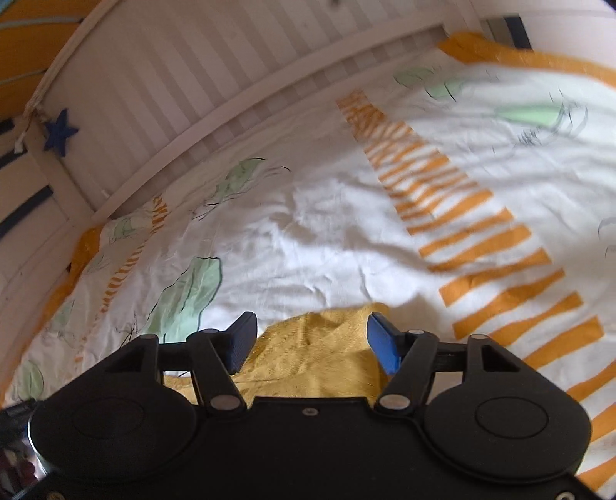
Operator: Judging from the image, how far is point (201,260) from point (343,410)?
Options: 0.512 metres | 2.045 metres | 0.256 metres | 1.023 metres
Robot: 0.512 metres
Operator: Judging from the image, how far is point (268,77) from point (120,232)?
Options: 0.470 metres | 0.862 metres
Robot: 0.862 metres
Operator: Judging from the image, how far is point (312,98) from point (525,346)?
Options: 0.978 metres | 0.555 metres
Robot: 0.978 metres
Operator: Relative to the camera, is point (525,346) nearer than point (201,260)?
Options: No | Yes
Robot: Yes
